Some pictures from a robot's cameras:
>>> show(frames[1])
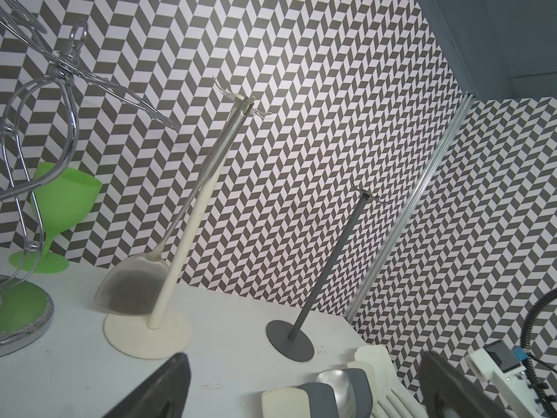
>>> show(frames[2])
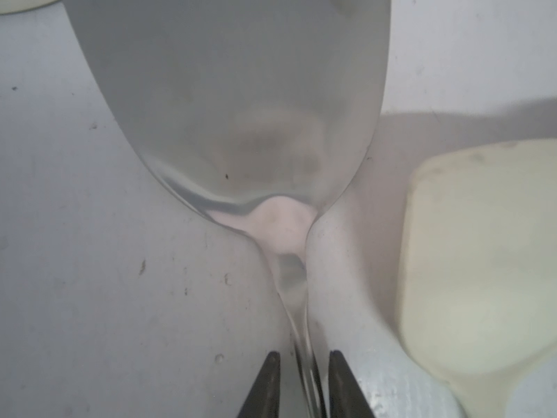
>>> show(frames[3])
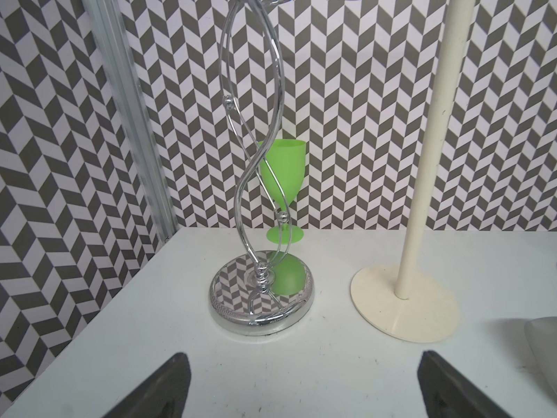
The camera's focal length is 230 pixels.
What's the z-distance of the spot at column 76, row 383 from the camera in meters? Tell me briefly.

0.260 metres or so.

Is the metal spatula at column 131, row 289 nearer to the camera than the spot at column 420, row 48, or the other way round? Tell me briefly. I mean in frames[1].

It's the metal spatula at column 131, row 289.

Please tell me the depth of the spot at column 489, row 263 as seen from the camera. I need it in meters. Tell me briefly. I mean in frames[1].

Close to 0.651 metres.

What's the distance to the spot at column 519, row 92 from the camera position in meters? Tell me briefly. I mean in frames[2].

It's 0.118 metres away.

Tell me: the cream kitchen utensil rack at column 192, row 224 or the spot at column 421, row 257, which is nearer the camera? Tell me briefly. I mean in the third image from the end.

The closer one is the cream kitchen utensil rack at column 192, row 224.

